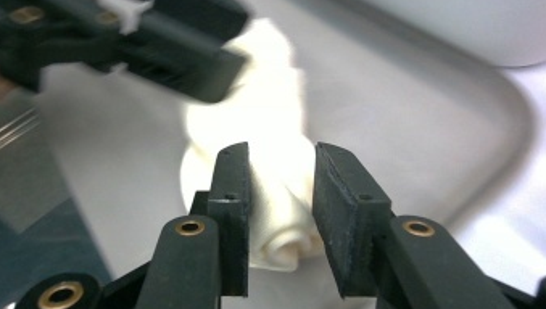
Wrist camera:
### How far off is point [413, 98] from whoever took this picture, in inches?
6.3 in

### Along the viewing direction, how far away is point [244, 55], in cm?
10.6 cm

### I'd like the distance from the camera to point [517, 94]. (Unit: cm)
15.0 cm

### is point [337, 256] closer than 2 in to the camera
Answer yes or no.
no

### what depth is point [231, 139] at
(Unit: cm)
10.3 cm

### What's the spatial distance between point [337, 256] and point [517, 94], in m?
0.122 m

